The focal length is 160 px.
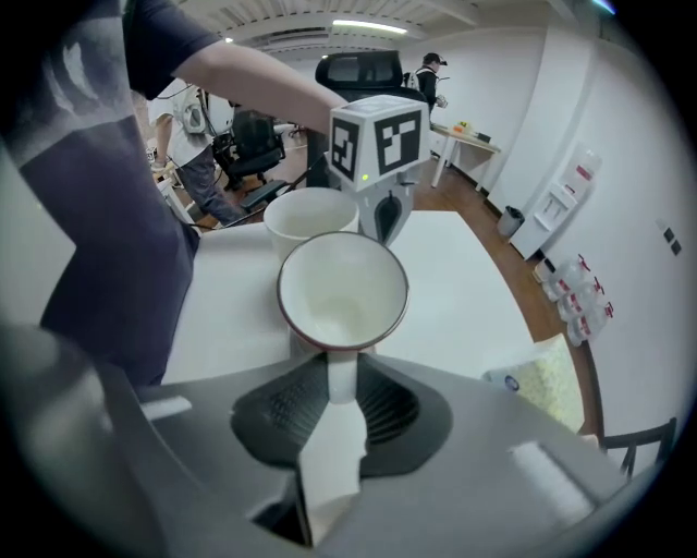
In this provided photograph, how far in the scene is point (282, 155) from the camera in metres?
1.282

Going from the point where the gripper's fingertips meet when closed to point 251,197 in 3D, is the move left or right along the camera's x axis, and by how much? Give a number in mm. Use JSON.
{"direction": "left", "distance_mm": 382}

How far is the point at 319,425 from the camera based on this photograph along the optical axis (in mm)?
135

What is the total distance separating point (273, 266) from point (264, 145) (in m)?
1.631

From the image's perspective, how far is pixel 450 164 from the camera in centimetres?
213.7

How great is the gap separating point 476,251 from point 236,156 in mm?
2002

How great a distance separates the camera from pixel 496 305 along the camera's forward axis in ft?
0.693

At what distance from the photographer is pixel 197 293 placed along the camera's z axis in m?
0.212

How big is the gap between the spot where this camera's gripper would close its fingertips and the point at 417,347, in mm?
125

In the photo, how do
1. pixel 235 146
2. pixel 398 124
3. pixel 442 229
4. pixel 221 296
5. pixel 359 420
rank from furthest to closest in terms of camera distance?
pixel 235 146 > pixel 442 229 > pixel 221 296 > pixel 359 420 > pixel 398 124

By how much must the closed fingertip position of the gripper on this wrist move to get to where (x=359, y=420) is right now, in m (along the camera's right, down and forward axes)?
(0.020, 0.100, 0.033)

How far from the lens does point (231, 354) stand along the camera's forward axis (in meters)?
0.169

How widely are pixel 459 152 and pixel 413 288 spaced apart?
9.761 ft

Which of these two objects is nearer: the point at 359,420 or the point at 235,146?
the point at 359,420

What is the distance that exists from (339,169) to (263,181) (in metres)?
1.565

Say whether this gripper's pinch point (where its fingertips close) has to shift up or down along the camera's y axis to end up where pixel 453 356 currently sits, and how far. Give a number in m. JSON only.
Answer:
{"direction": "down", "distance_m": 0.051}

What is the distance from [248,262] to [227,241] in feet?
0.281

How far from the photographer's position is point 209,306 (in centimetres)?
20.1

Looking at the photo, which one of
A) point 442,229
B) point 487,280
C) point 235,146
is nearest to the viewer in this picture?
point 487,280

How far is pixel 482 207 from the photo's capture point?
1640 millimetres

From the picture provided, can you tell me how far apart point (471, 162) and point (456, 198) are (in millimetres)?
817

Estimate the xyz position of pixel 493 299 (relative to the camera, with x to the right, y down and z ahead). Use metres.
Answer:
(0.241, 0.041, 0.218)

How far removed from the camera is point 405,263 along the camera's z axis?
253 millimetres

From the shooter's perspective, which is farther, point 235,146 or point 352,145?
point 235,146

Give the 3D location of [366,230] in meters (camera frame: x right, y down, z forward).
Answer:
(0.024, -0.056, 0.205)

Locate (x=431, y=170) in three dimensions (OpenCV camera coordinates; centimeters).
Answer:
(127.2, -157.4, 209.3)

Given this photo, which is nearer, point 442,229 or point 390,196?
point 390,196
